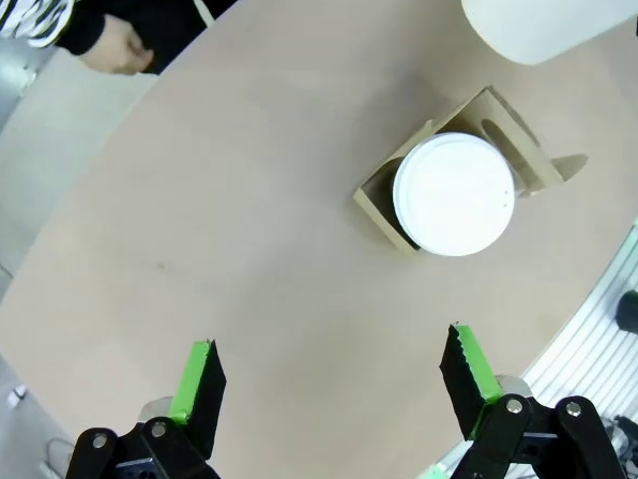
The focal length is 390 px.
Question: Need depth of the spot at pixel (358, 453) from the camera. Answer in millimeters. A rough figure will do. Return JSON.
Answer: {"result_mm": 447}

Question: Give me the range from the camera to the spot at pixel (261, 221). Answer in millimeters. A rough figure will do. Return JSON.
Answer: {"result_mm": 442}

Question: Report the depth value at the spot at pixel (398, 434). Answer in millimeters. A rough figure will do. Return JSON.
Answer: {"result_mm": 447}

